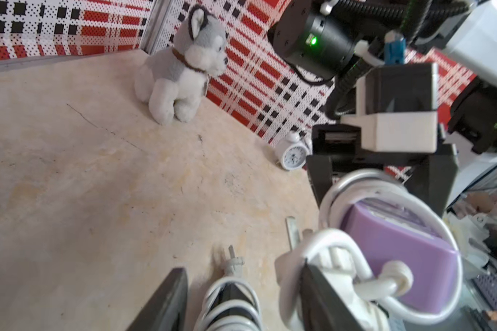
Question for the scene: gripper goes 10 centimetres ahead in its facing direction — is the black power strip at column 230, row 317 still beyond it? Answer in JSON.

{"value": false}

Should you shift left or right to be lined up with the black power strip at column 230, row 317? Answer in JSON.

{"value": "left"}

What is the up/down distance the TCP must travel in the tool frame to align with the black power strip at column 230, row 317? (Unit: cm) Answer in JSON. Use signs: + is down.

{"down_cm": 18.1}

